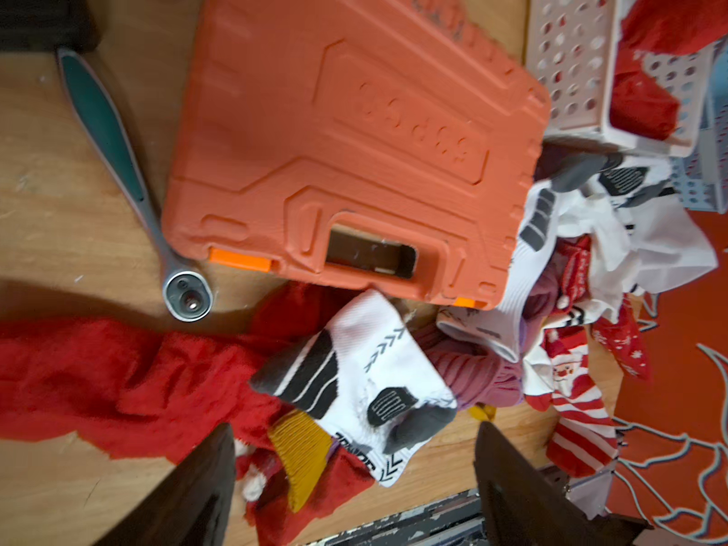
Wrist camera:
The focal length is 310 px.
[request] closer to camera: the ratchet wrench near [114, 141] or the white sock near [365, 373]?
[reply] The ratchet wrench
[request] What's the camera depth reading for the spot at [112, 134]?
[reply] 6.3 inches
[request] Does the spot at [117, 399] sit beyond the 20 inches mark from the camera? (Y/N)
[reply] N
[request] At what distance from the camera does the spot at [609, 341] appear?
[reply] 18.5 inches
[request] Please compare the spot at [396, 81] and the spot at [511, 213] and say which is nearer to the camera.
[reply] The spot at [396, 81]
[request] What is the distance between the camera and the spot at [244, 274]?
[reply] 8.6 inches
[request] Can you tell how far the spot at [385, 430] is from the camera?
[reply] 11.3 inches
